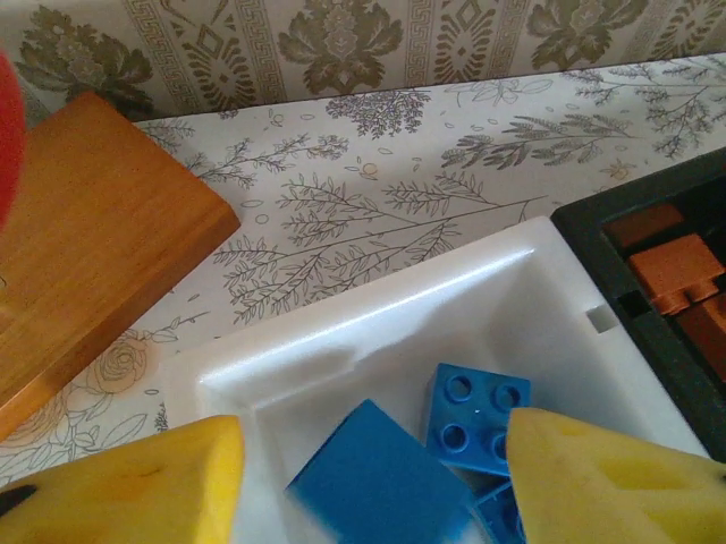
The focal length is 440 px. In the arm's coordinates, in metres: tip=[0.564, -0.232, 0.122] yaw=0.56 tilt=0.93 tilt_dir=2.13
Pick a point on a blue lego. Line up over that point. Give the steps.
Blue lego: pixel (472, 401)
Going straight down, the gripper lands at: (375, 465)
Gap right in the image: about 0.033 m
Gap up in the image: about 0.016 m
Image right, in the arm's axes = (cos(yaw), sin(yaw)) = (cos(0.56), sin(0.56)) = (0.847, 0.531)
Image up, in the arm's axes = (-sin(yaw), cos(yaw)) = (-0.531, 0.847)
Move = gap right * image right + gap up * image up = 0.033 * (0.847, 0.531) + 0.016 * (-0.531, 0.847) = (0.019, 0.031) m
New position = tip + move = (0.564, -0.232) + (0.019, 0.031) = (0.583, -0.201) m
Distance to move = sqrt(0.019^2 + 0.031^2) = 0.036 m
Already lined up (within 0.02 m)? 0.036 >= 0.02, so no
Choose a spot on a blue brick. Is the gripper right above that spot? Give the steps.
Blue brick: pixel (495, 504)
Going straight down, the gripper lands at: (375, 465)
Gap right in the image: about 0.041 m
Gap up in the image: about -0.014 m
Image right, in the arm's axes = (cos(yaw), sin(yaw)) = (cos(0.56), sin(0.56)) = (0.847, 0.531)
Image up, in the arm's axes = (-sin(yaw), cos(yaw)) = (-0.531, 0.847)
Move = gap right * image right + gap up * image up = 0.041 * (0.847, 0.531) + (-0.014) * (-0.531, 0.847) = (0.042, 0.010) m
New position = tip + move = (0.564, -0.232) + (0.042, 0.010) = (0.606, -0.222) m
Distance to move = sqrt(0.042^2 + 0.010^2) = 0.043 m
Lined up (within 0.02 m)? 0.043 >= 0.02, so no
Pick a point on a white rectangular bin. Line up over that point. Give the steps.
White rectangular bin: pixel (511, 305)
Going straight down, the gripper lands at: (375, 465)
Gap right in the image: about 0.047 m
Gap up in the image: about 0.047 m
Image right, in the arm's axes = (cos(yaw), sin(yaw)) = (cos(0.56), sin(0.56)) = (0.847, 0.531)
Image up, in the arm's axes = (-sin(yaw), cos(yaw)) = (-0.531, 0.847)
Move = gap right * image right + gap up * image up = 0.047 * (0.847, 0.531) + 0.047 * (-0.531, 0.847) = (0.015, 0.065) m
New position = tip + move = (0.564, -0.232) + (0.015, 0.065) = (0.579, -0.167) m
Distance to move = sqrt(0.015^2 + 0.065^2) = 0.067 m
Already lined up (within 0.02 m)? 0.067 >= 0.02, so no
